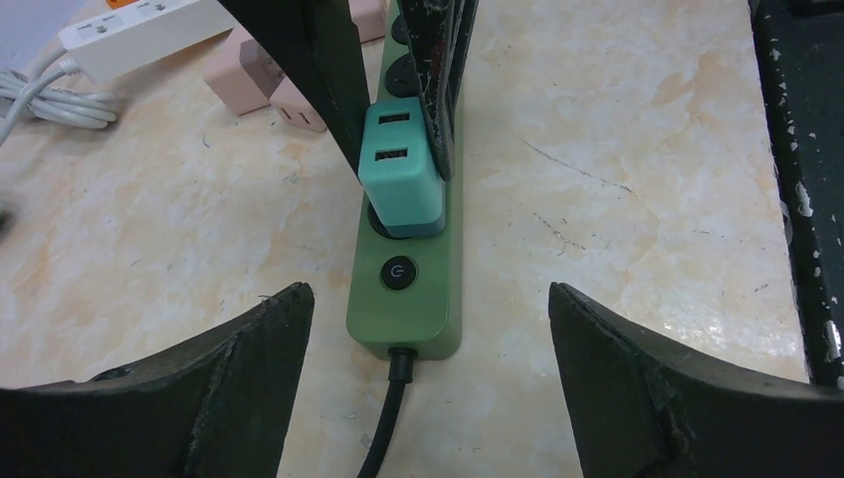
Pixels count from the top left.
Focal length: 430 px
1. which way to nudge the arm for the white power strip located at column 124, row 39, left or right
Left
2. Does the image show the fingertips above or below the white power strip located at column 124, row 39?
Below
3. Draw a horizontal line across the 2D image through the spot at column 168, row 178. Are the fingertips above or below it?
Below
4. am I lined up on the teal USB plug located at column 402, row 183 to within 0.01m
Nope
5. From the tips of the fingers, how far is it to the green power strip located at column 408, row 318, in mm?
32mm
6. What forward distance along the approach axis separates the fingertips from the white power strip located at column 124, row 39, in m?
0.269m
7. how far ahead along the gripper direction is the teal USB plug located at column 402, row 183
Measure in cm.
3.5cm
